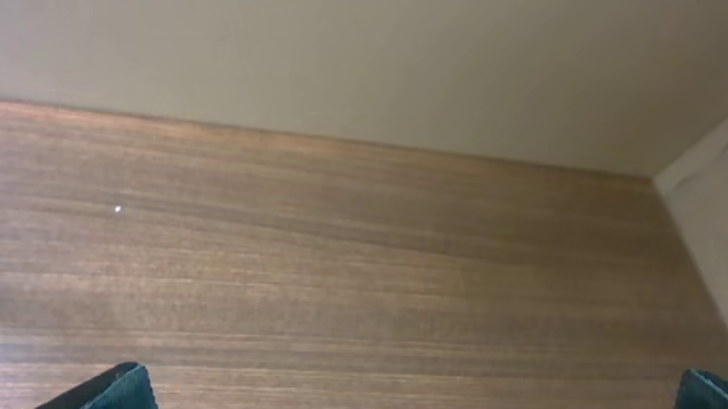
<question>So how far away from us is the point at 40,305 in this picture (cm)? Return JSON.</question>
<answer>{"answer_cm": 39.2}</answer>
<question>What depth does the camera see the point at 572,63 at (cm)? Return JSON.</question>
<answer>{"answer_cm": 49.5}</answer>
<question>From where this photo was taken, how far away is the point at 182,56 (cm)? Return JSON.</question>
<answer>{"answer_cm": 46.1}</answer>
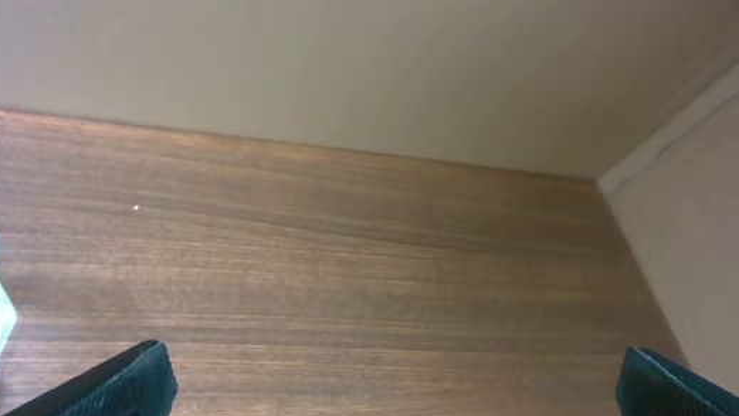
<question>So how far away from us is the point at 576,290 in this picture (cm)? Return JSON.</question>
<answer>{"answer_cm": 55.0}</answer>
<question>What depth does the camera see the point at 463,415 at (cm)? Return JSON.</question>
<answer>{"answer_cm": 41.8}</answer>
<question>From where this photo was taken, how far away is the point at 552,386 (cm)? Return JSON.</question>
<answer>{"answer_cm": 46.3}</answer>
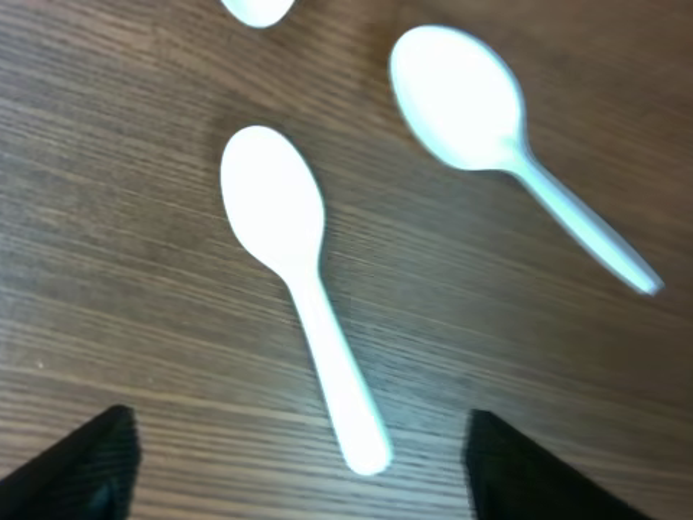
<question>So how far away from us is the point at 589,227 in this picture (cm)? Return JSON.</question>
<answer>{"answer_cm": 21.3}</answer>
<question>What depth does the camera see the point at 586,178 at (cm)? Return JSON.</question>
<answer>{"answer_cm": 20.7}</answer>
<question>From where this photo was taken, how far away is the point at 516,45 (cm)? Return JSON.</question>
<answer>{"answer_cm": 18.1}</answer>
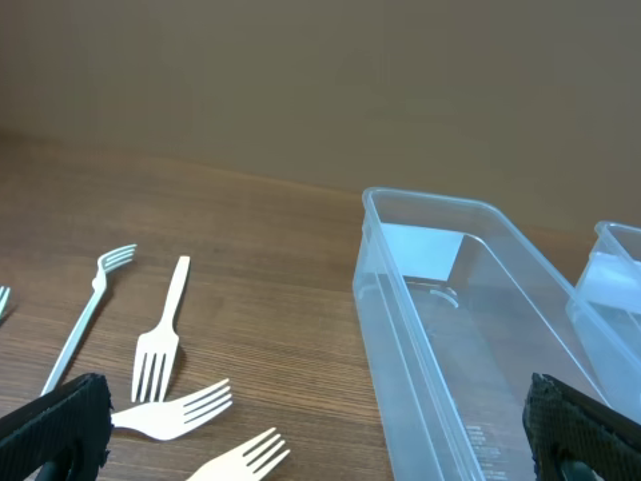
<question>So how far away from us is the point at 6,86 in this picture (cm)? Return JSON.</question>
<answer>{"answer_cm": 58.8}</answer>
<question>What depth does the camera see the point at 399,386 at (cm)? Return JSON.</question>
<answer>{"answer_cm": 26.5}</answer>
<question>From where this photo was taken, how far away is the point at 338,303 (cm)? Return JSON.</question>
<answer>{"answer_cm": 40.0}</answer>
